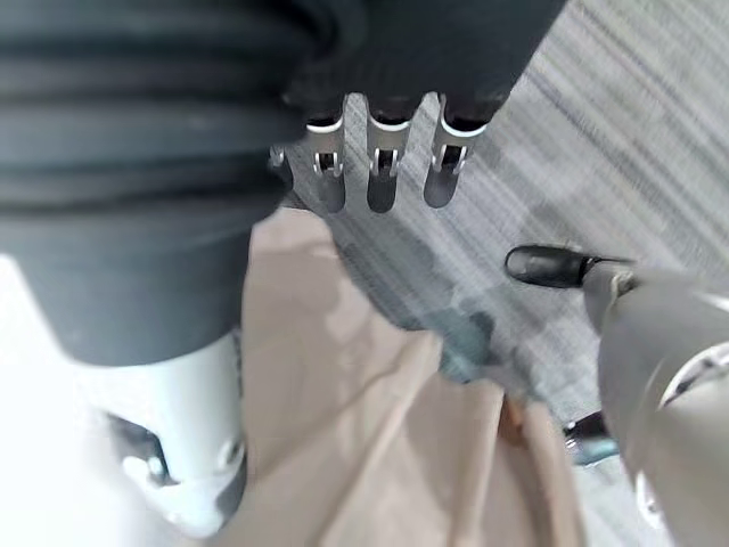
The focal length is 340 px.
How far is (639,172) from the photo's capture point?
0.562 meters

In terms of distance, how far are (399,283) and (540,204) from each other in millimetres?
279

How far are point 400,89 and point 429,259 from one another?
1.902 ft

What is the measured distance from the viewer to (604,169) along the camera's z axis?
22.54 inches

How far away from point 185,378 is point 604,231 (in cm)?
70.1

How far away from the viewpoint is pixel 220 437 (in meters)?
0.062

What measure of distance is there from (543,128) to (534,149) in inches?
1.47

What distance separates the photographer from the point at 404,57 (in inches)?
2.39

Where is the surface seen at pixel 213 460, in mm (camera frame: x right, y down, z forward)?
(-25, 31, 62)

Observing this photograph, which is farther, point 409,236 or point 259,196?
point 409,236

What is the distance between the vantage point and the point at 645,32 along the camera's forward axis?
54.2cm

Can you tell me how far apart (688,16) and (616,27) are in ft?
0.358

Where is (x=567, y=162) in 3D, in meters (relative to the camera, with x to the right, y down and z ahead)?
(0.360, -0.211, 0.582)

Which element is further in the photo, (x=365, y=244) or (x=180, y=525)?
(x=365, y=244)

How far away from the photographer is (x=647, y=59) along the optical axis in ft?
1.784

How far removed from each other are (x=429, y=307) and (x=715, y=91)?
563mm

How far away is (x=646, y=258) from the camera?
573 mm

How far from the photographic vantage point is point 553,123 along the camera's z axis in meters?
0.581

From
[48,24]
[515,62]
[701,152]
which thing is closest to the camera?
[48,24]

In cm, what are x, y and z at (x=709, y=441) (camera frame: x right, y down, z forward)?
(17.9, 7.8, 17.0)

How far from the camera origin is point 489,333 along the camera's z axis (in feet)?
2.047

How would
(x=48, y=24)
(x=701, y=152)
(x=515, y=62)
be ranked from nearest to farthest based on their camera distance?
(x=48, y=24)
(x=515, y=62)
(x=701, y=152)
